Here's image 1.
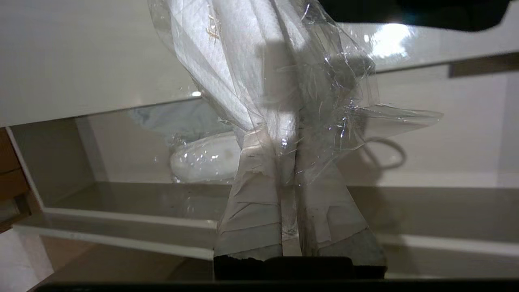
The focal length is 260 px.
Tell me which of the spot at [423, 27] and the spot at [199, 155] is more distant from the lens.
the spot at [199, 155]
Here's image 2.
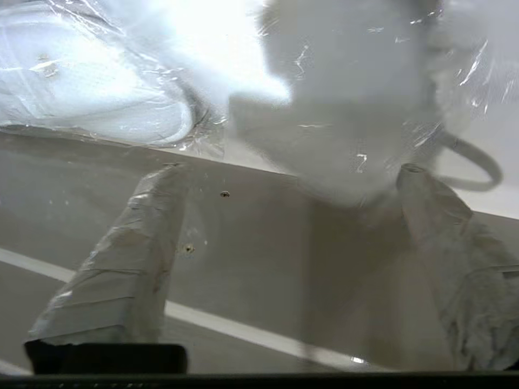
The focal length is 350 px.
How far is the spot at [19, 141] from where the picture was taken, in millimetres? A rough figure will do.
341 millimetres
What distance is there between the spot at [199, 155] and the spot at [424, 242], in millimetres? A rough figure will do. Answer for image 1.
416 millimetres
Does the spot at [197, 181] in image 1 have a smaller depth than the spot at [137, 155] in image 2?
no
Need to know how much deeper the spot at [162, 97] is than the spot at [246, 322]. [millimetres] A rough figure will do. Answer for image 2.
53 millimetres
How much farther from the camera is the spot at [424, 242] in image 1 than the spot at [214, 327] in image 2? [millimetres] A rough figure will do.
150 millimetres
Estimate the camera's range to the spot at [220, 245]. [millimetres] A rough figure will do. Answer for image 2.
240 millimetres
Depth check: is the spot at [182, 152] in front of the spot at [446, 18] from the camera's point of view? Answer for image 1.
no
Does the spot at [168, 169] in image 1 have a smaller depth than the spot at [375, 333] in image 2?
no
